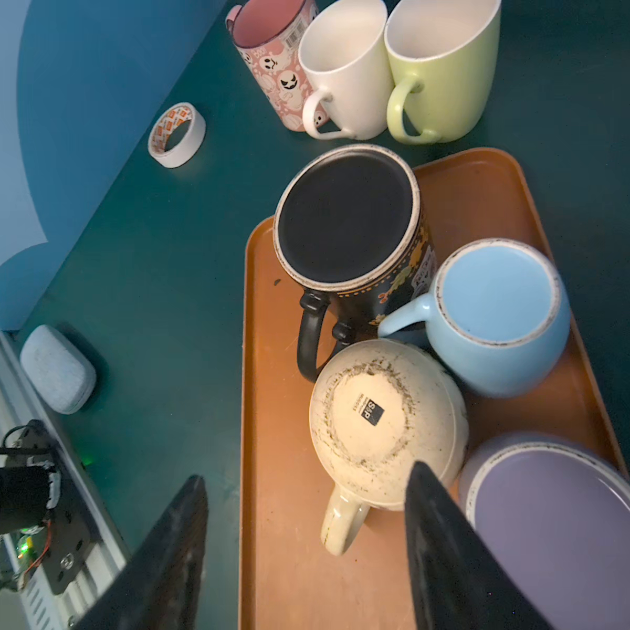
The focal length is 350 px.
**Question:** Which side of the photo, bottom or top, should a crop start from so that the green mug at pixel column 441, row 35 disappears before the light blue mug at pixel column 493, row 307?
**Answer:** Top.

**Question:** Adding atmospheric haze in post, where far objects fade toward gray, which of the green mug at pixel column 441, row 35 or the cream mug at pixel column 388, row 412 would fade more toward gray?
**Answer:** The green mug.

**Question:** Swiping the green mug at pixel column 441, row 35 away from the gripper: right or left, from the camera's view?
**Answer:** Right.

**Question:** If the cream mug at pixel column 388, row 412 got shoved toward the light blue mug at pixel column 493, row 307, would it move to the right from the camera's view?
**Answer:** Yes.

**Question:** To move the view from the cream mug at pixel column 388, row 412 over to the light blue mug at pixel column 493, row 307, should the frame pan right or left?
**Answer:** Right.

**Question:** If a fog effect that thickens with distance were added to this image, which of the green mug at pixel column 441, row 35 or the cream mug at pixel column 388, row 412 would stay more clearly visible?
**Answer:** The cream mug.

